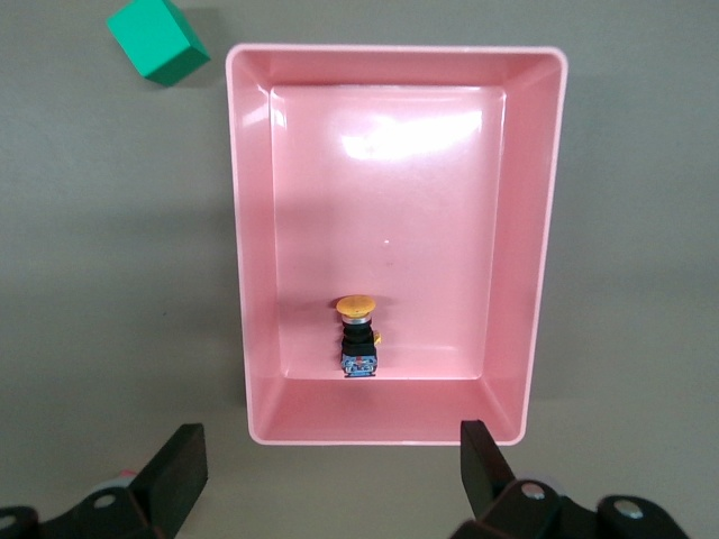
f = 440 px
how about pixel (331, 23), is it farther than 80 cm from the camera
no
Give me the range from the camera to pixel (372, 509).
about 52.0 cm
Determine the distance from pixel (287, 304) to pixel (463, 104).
about 26.2 cm
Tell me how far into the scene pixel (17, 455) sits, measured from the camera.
about 49.8 cm
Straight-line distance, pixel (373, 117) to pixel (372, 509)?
about 44.6 cm
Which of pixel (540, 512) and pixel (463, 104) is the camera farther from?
pixel (463, 104)
